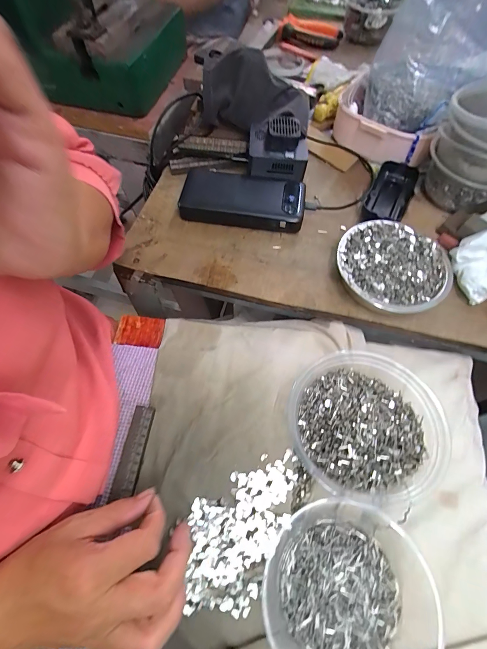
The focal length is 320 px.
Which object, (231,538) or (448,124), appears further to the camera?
(448,124)

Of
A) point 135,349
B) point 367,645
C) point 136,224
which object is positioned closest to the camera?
point 367,645

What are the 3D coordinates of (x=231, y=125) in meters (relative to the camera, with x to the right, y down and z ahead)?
(-0.018, -0.291, 0.465)

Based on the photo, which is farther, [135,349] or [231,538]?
[135,349]

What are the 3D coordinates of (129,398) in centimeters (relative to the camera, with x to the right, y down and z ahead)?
(-11.8, 7.7, 32.9)

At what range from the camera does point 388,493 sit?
0.275 metres

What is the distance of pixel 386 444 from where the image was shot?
0.912ft

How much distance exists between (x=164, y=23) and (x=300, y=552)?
84.4 cm

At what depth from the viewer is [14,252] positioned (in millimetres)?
135

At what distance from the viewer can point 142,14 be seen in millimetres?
558

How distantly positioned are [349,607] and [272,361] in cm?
21.3

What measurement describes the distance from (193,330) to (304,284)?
139 mm

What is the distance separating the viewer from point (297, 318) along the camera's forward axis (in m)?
0.407

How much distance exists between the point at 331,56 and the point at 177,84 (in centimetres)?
29.2

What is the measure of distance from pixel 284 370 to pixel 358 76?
0.463 meters

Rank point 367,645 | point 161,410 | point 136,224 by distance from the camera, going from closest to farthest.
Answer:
point 367,645 < point 161,410 < point 136,224

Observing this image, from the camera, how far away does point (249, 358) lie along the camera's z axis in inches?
13.95

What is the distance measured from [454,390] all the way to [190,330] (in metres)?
0.302

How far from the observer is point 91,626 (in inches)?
7.50

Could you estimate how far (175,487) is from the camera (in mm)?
289

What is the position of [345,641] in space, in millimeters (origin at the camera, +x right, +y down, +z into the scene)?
(74, 230, 231)

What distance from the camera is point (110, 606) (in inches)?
7.62

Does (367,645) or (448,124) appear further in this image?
(448,124)
